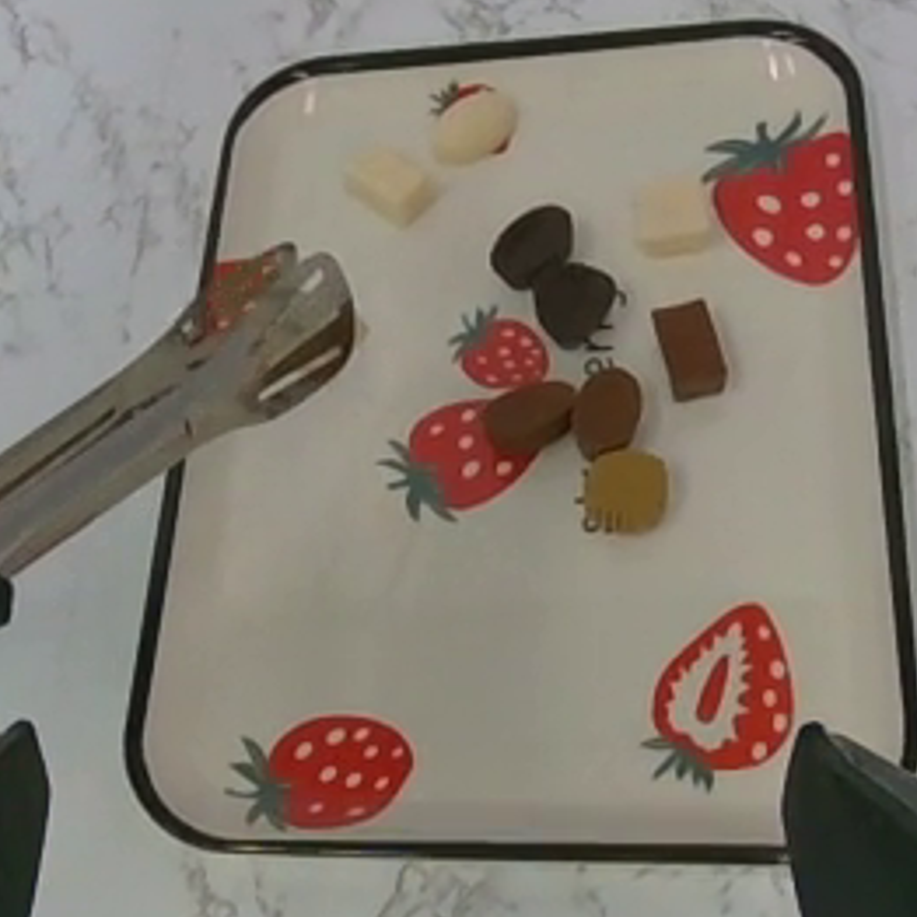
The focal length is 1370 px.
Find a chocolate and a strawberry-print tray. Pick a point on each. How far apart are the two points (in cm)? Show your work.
Chocolate: at (691, 348), depth ~ 50.4 cm
Strawberry-print tray: at (404, 659), depth ~ 48.6 cm
Gap across the image ~ 15.5 cm
Depth gap = 50.4 - 48.6 = 1.8 cm
Distance = sqrt(gap across the image**2 + depth gap**2) = sqrt(15.5**2 + 1.8**2) = 15.6 cm
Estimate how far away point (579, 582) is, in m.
0.487
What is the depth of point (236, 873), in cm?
46.7
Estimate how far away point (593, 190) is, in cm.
55.9
